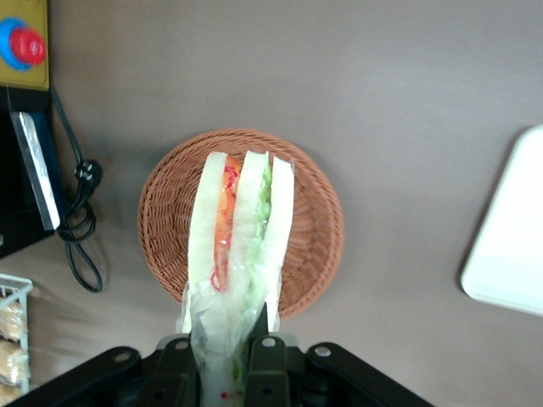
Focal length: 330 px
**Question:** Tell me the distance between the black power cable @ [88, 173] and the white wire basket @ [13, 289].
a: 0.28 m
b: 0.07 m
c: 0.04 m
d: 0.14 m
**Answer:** a: 0.28 m

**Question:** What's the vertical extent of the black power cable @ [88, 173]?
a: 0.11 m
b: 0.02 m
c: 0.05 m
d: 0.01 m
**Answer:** b: 0.02 m

